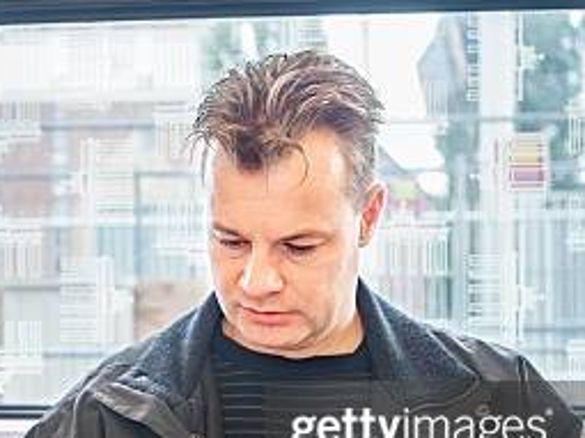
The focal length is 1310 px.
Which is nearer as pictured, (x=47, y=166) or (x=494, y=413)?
(x=494, y=413)

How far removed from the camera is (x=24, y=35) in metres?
2.40

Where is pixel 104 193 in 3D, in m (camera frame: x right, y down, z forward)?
(-0.34, -0.05, 2.37)

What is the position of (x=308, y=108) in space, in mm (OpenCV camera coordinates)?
(24, -172, 2087)

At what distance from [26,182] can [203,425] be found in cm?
67

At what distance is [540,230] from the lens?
231 cm

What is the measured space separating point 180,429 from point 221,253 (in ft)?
0.93

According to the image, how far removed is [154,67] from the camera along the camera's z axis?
2.37 m

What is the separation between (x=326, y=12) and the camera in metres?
2.35

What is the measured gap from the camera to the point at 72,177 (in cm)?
239

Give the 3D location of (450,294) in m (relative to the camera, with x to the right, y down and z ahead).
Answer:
(0.27, 0.13, 2.30)

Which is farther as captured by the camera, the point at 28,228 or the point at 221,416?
the point at 28,228

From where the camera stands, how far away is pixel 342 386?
2025 mm

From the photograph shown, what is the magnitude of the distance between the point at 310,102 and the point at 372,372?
437 mm

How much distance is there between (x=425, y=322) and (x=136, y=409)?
0.52 m

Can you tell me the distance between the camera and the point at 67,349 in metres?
2.37

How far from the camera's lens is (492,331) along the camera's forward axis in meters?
2.29

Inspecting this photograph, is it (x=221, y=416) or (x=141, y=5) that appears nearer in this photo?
(x=221, y=416)

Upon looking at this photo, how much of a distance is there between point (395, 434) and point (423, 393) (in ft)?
0.25

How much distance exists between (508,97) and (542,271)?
306 millimetres

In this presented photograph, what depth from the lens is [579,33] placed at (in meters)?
2.34
